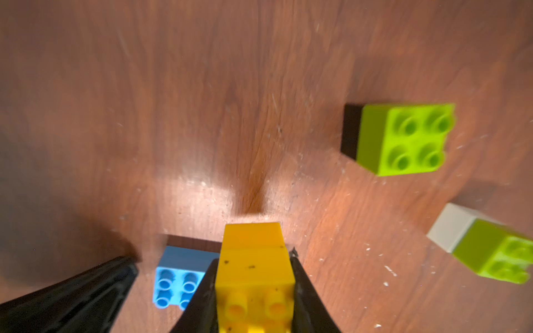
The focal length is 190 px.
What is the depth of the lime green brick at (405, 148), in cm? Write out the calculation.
Actual span: about 3.1 cm
Opposite edges: (405, 105), (406, 174)
Apparent span = sqrt((406 - 405)^2 + (174 - 105)^2) = 69 px
Distance = focal length * actual span / apparent span = 190 * 3.1 / 69 = 8.5 cm
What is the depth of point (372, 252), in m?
0.163
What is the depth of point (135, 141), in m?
0.115
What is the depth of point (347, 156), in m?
0.132
